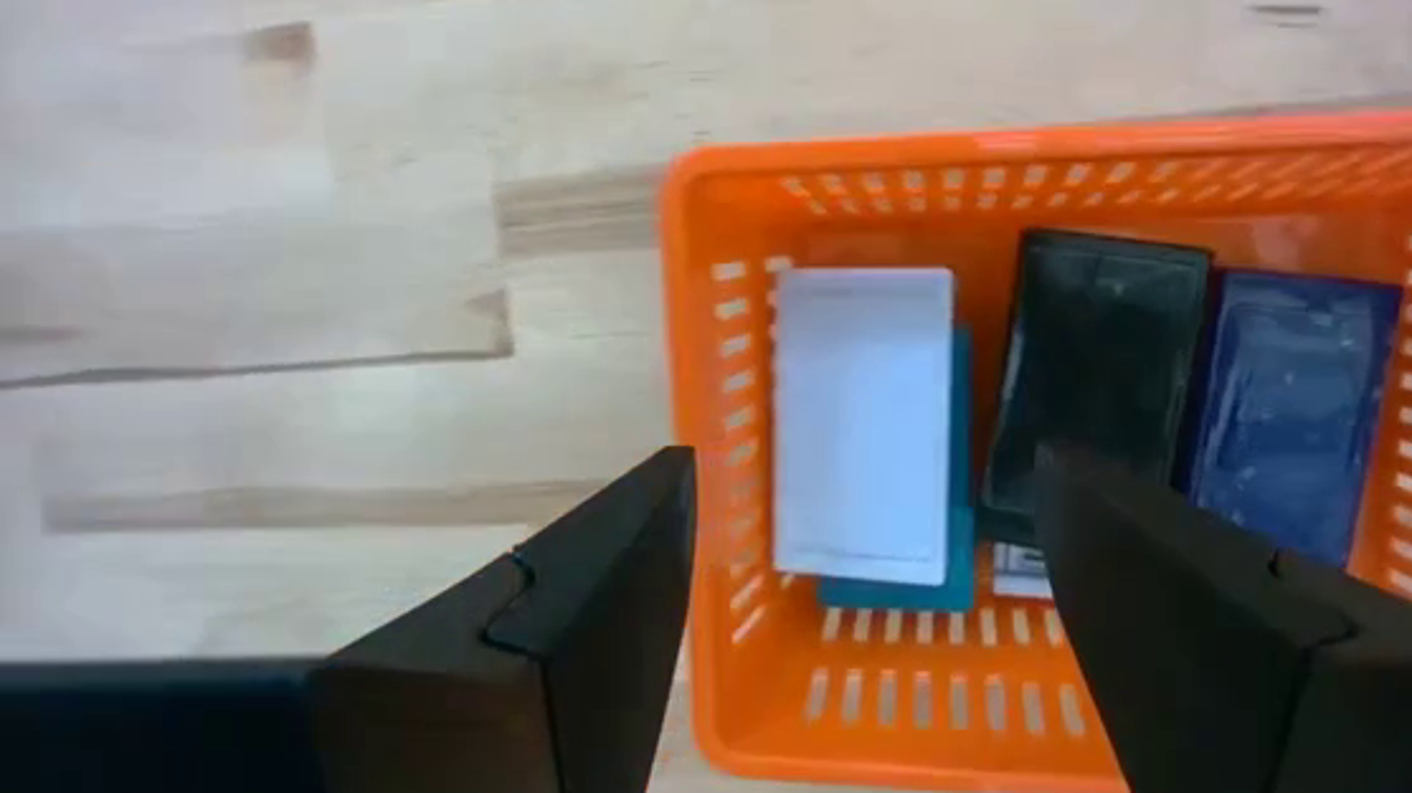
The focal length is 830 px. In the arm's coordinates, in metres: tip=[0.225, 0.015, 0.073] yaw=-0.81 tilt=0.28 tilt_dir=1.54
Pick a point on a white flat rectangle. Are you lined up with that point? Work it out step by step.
White flat rectangle: pixel (863, 416)
Going straight down, the gripper lands at: (917, 405)
Offset right in the picture ≈ -0.011 m
Offset up in the picture ≈ -0.003 m
Picture right, in the arm's axes = (cos(yaw), sin(yaw)) = (cos(-0.81), sin(-0.81)) = (0.689, -0.724)
Picture up, in the arm's axes = (-sin(yaw), cos(yaw)) = (0.724, 0.689)
Move = offset right × picture right + offset up × picture up = -0.011 × (0.689, -0.724) + (-0.003) × (0.724, 0.689) = (-0.010, 0.006) m
New position = tip + move = (0.225, 0.015) + (-0.010, 0.006) = (0.215, 0.021) m
Distance to move = √((-0.010)² + 0.006²) = 0.012 m
Lined up (within 0.02 m)? 0.012 < 0.02, so yes
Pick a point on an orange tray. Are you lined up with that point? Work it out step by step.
Orange tray: pixel (716, 381)
Going straight down, the gripper lands at: (917, 405)
Offset right in the picture ≈ -0.036 m
Offset up in the picture ≈ 0.006 m
Picture right, in the arm's axes = (cos(yaw), sin(yaw)) = (cos(-0.81), sin(-0.81)) = (0.689, -0.724)
Picture up, in the arm's axes = (-sin(yaw), cos(yaw)) = (0.724, 0.689)
Move = offset right × picture right + offset up × picture up = -0.036 × (0.689, -0.724) + 0.006 × (0.724, 0.689) = (-0.020, 0.030) m
New position = tip + move = (0.225, 0.015) + (-0.020, 0.030) = (0.205, 0.045) m
Distance to move = √((-0.020)² + 0.030²) = 0.036 m
Lined up (within 0.02 m)? 0.036 ≥ 0.02, so no
